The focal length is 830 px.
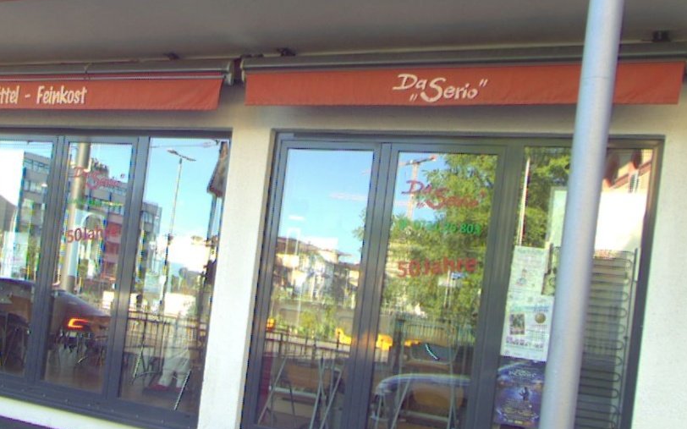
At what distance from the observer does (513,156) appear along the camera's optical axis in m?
5.93

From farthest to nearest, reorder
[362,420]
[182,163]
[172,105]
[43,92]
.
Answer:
[182,163] → [43,92] → [172,105] → [362,420]

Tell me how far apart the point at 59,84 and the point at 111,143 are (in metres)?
0.64

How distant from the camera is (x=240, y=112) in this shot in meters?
6.62

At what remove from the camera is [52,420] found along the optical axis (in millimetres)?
6814

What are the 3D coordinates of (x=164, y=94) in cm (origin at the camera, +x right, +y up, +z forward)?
(-140, 90, 645)

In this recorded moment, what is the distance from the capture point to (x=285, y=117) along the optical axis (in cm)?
648

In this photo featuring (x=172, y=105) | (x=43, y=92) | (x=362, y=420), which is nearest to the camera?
(x=362, y=420)

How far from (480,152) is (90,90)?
3096 millimetres

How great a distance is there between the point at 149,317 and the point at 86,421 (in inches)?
138

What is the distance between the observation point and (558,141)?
19.4 ft

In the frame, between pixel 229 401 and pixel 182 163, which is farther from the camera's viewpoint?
pixel 182 163

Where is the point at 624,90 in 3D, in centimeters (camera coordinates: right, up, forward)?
(67, 28, 223)

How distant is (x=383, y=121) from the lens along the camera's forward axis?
20.4 feet

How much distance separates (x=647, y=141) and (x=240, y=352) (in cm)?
308

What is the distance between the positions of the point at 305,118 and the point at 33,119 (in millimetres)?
2666

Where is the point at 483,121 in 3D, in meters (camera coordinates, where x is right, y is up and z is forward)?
(0.91, 0.59, 6.03)

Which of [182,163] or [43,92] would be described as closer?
[43,92]

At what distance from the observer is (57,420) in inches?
268

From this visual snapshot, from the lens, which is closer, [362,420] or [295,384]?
[362,420]

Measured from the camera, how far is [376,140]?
6.29 m

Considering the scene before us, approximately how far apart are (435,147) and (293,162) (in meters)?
1.22

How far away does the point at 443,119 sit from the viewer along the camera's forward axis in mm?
6113
